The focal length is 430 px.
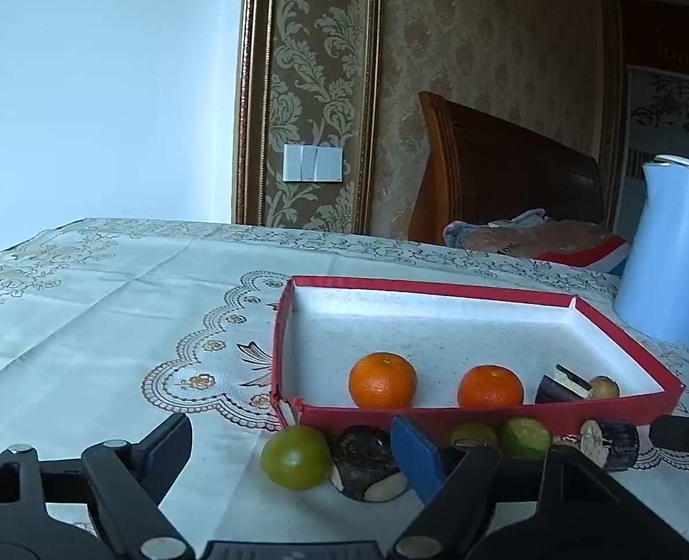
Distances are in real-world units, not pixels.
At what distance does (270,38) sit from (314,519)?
0.981m

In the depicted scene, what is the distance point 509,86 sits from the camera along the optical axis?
1.635 m

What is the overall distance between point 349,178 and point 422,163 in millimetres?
368

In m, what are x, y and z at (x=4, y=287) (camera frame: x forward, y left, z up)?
(0.379, 0.378, -0.001)

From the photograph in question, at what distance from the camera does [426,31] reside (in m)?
1.251

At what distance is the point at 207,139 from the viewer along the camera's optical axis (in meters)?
0.898

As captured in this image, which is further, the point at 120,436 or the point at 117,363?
the point at 117,363

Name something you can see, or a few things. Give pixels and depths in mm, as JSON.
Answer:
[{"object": "small brown fruit", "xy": [605, 387], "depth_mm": 276}, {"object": "red tray", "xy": [472, 416], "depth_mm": 232}]

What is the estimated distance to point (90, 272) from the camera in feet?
1.478

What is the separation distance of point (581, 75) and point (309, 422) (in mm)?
2742

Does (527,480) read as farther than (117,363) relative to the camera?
No

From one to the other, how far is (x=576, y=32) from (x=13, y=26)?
8.692 ft

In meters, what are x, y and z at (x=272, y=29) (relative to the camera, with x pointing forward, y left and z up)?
(0.877, 0.149, 0.582)

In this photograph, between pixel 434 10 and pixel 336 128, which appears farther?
pixel 434 10

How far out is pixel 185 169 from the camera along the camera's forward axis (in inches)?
35.35

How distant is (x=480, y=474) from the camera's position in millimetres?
82

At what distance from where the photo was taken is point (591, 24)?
83.66 inches

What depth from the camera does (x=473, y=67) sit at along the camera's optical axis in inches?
57.12
